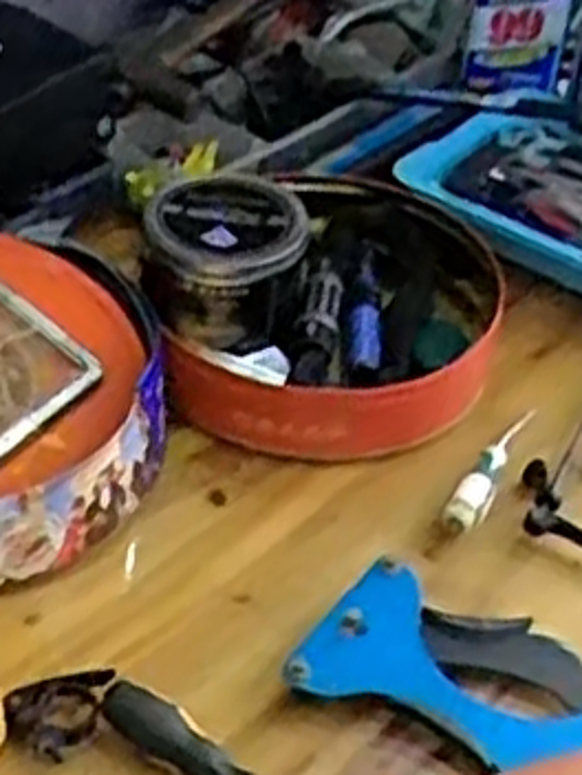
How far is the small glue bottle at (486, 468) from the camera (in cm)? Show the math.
Edges: (525, 413), (453, 536)
Real size ≈ 10.0 cm
Apparent size = √((525 − 453)² + (536 − 413)²) = 143 px
Focal length ≈ 1350 px
Distance = focal length × real size ÷ apparent size = 1350 × 10.0 ÷ 143 = 94.4 cm
